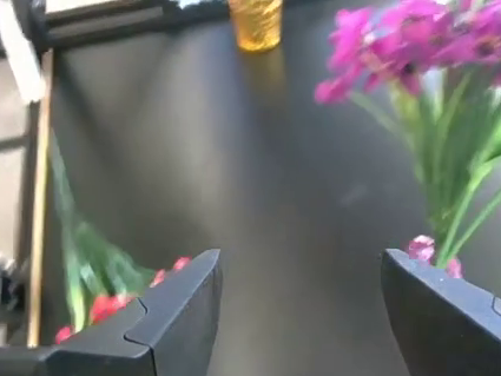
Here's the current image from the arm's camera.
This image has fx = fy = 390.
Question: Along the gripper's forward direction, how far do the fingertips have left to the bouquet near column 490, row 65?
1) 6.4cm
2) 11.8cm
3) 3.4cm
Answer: 2

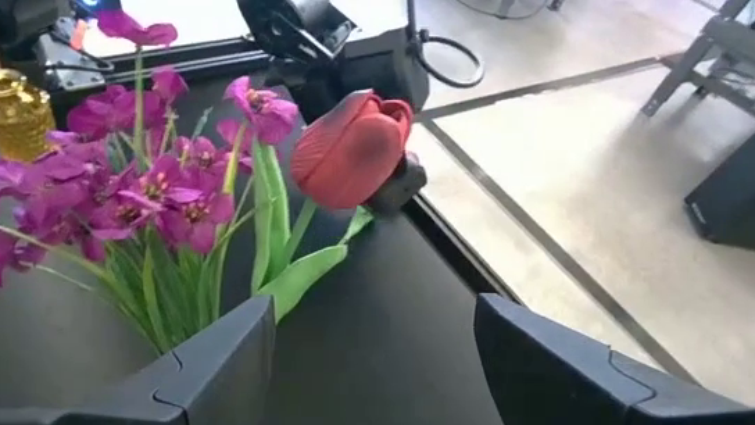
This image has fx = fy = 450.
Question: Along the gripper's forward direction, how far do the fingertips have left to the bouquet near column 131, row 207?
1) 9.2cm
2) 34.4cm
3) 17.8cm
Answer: 1

